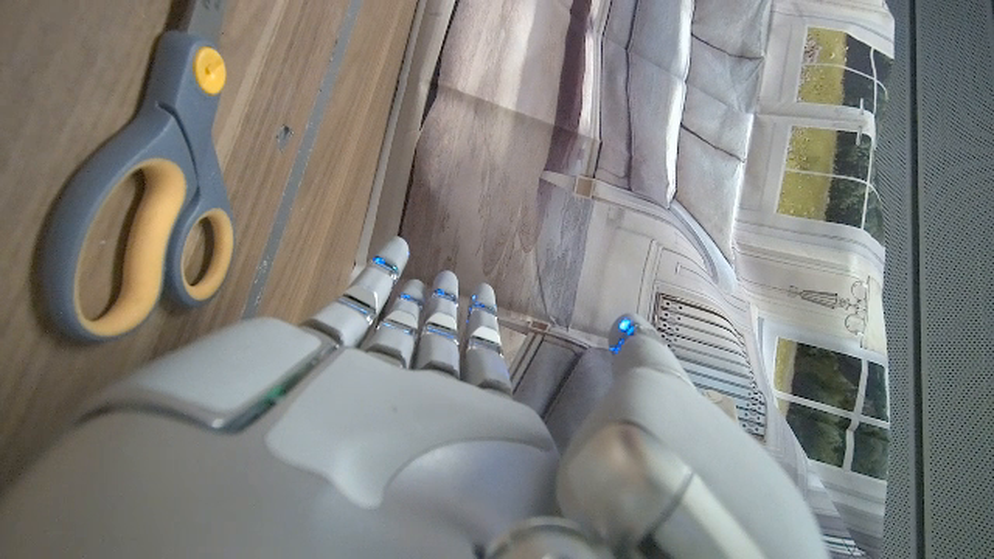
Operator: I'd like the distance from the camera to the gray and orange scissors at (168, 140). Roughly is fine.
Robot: 5 inches
